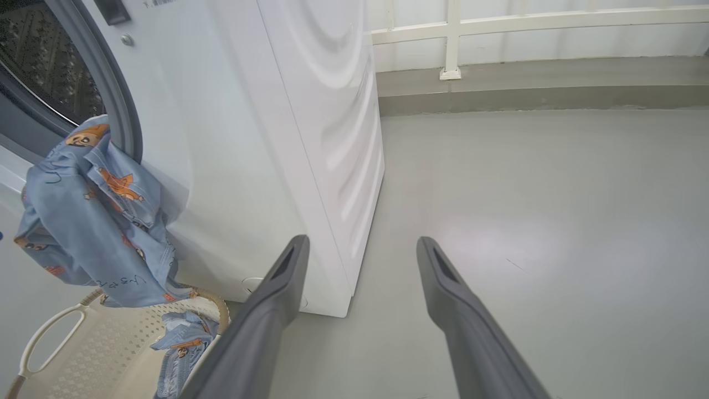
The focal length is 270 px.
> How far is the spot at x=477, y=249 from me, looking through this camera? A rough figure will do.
It's about 51 centimetres away.
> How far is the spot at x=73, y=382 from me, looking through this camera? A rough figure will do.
It's about 37 centimetres away.
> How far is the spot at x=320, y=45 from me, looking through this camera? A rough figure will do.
It's about 29 centimetres away.
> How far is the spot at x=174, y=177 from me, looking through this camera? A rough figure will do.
It's about 30 centimetres away.
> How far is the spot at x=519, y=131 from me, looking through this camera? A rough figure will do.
It's about 77 centimetres away.
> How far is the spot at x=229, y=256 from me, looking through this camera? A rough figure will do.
It's about 37 centimetres away.
